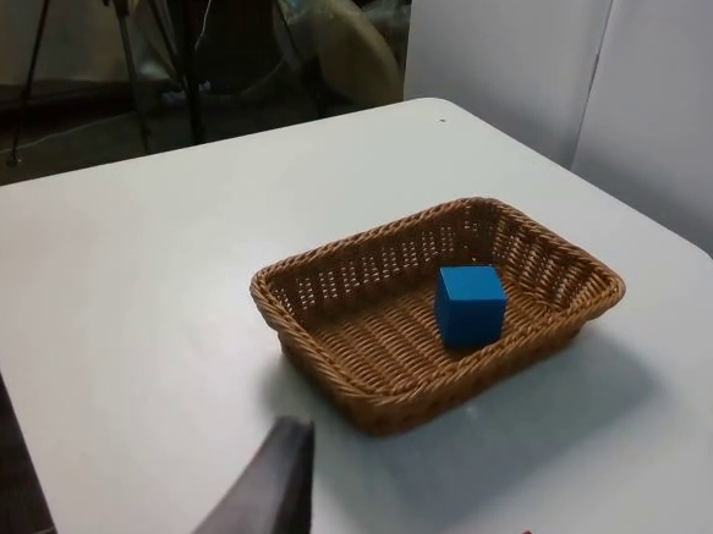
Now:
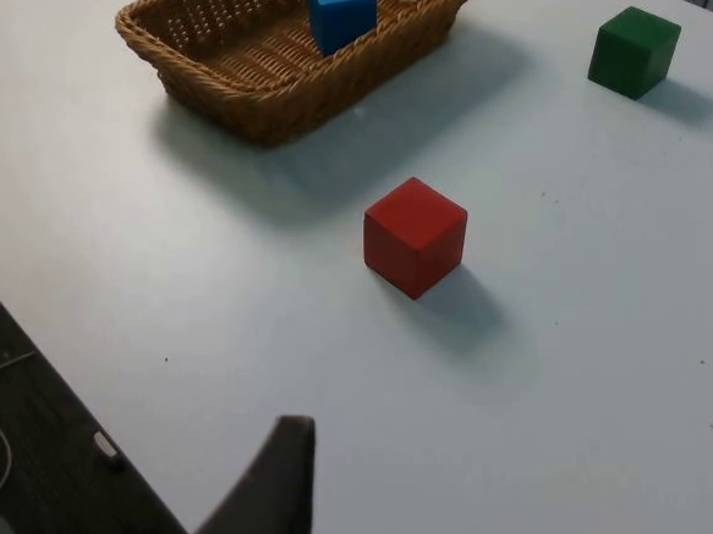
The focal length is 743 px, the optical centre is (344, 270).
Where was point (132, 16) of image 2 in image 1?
[267, 280]
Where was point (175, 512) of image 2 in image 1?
out of view
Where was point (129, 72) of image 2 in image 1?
[250, 321]
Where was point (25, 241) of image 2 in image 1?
[113, 503]
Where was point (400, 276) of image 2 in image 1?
out of view
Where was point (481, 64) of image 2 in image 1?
[605, 379]
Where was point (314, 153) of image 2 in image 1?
[421, 453]
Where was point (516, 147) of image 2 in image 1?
[639, 492]
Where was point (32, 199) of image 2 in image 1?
[130, 453]
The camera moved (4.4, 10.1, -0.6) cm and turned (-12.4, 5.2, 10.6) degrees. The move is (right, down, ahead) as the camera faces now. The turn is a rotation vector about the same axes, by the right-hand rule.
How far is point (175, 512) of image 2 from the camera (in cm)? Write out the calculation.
Match in image 1: out of view, so can't triangulate
Estimated depth ≈ 40.7 cm
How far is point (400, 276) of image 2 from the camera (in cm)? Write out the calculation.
Match in image 1: out of view, so can't triangulate
Estimated depth ≈ 49.5 cm
